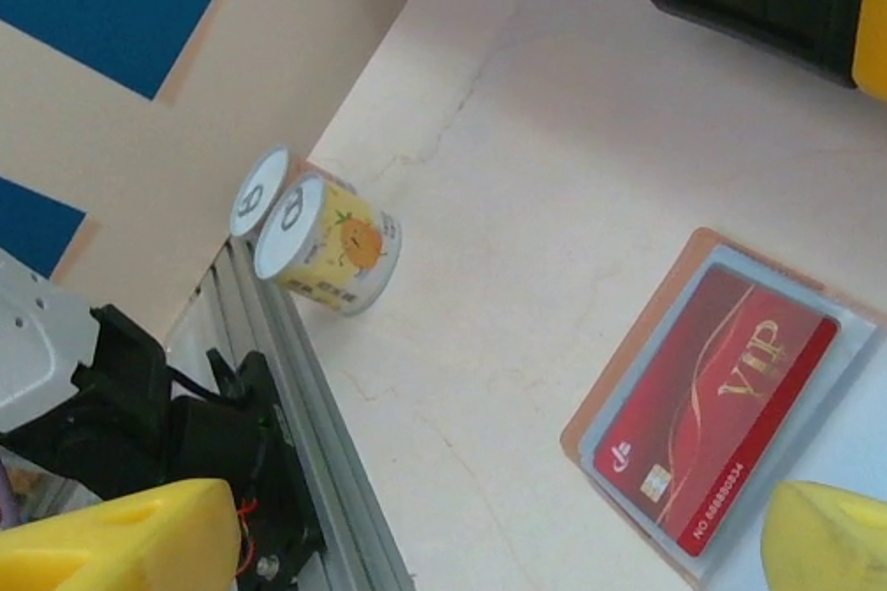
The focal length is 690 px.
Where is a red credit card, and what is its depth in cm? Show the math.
Position in the image: (689, 437)
Opposite edges: (642, 511), (777, 292)
Size in the image = √((777 - 642)² + (511 - 292)²) = 257 px
Real size ≈ 8.6 cm
Depth = focal length × real size / size in the image = 690 × 8.6 / 257 = 23.1 cm
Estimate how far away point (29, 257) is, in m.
0.630
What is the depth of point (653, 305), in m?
0.271
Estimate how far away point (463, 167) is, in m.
0.431
